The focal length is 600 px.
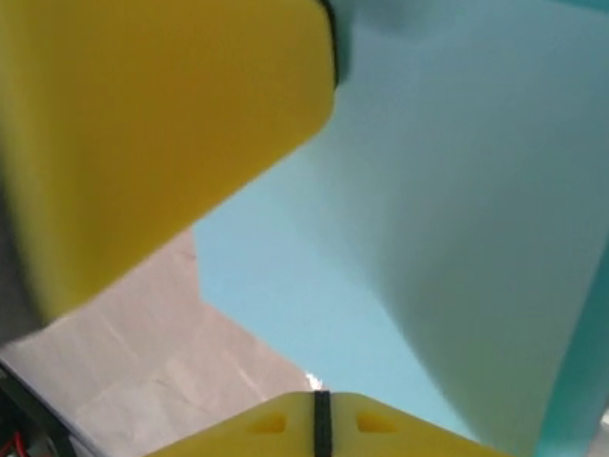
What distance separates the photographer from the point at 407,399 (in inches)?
4.68

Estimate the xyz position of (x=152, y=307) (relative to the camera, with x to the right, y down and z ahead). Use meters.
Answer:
(-0.047, 0.024, 0.188)

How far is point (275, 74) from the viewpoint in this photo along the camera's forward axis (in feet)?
0.22

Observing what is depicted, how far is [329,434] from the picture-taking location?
0.07 metres

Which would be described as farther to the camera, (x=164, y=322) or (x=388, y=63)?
(x=164, y=322)

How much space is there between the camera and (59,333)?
28.1 cm

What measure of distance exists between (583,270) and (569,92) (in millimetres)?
24

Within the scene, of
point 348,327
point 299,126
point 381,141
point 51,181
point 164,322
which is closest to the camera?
point 51,181

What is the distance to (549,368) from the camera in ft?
0.30

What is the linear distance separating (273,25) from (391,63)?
27 mm

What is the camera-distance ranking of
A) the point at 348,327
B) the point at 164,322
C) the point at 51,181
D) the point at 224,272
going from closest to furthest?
the point at 51,181, the point at 348,327, the point at 224,272, the point at 164,322

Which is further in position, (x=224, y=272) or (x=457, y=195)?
(x=224, y=272)

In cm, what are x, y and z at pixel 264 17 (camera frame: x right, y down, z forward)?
(-0.4, -2.2, 6.3)

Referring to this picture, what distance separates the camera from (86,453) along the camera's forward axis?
355 millimetres

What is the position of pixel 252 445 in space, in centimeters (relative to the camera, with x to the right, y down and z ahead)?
(-0.6, 2.6, 7.3)

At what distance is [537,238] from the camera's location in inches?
3.23

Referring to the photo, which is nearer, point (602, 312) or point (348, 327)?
point (602, 312)

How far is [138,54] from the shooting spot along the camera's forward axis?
5.3 cm

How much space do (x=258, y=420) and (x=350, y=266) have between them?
40 mm

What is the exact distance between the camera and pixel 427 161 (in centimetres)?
8.9

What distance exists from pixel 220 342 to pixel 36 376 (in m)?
0.24

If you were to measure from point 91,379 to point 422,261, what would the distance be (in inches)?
8.68
